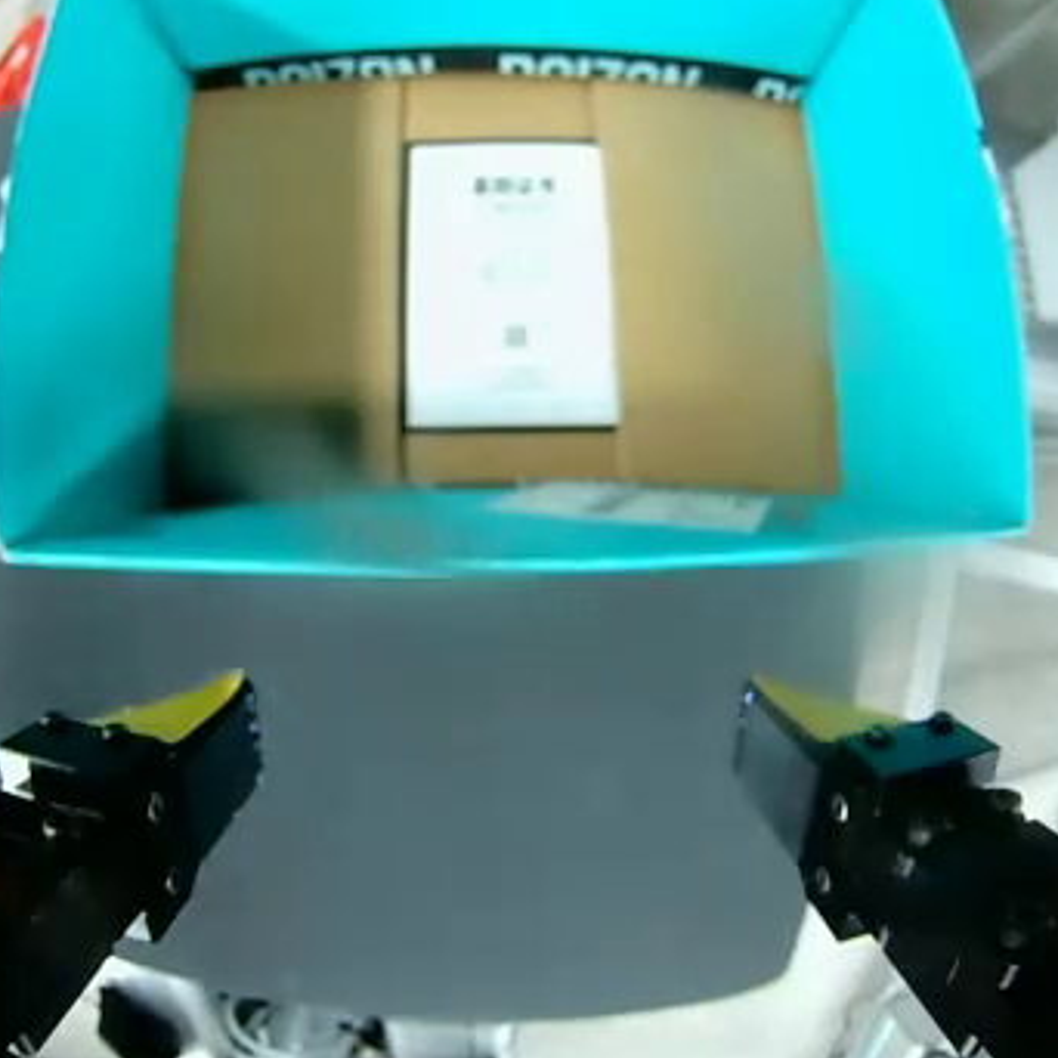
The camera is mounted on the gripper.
nearer to lens (the paper sheet / the teal shoebox): the teal shoebox
the paper sheet width: 11.1 centimetres
